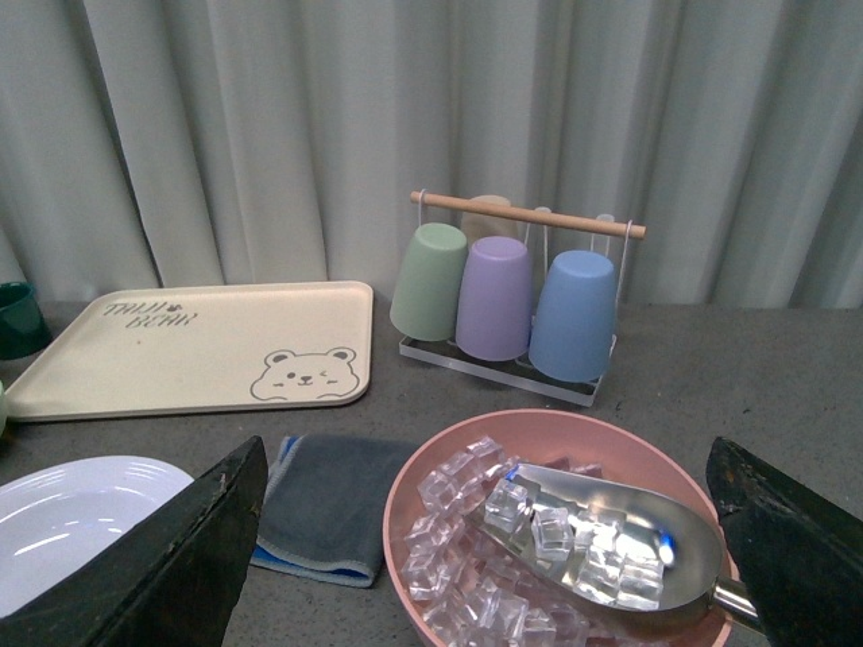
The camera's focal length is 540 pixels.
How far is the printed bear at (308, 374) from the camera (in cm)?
60.3
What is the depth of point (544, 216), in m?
0.551
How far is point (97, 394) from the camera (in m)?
0.577
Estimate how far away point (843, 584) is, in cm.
7.1
